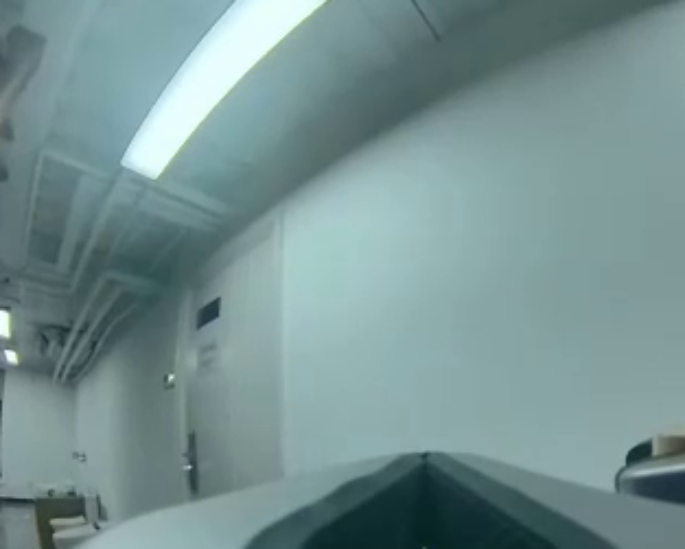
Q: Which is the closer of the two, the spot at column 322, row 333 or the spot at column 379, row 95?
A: The nearer one is the spot at column 322, row 333.
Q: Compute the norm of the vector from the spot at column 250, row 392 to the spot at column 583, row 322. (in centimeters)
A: About 111 cm apart.
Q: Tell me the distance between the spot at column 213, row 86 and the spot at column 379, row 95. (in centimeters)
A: Straight line: 59 cm.
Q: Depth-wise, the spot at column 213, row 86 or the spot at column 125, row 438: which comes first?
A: The closer one is the spot at column 213, row 86.
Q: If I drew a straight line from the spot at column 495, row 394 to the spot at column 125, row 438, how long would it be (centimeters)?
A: I get 271 cm.
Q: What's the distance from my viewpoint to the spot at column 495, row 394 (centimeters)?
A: About 61 cm.
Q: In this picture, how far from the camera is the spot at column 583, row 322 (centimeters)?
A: That's 53 cm.
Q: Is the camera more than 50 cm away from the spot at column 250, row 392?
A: yes
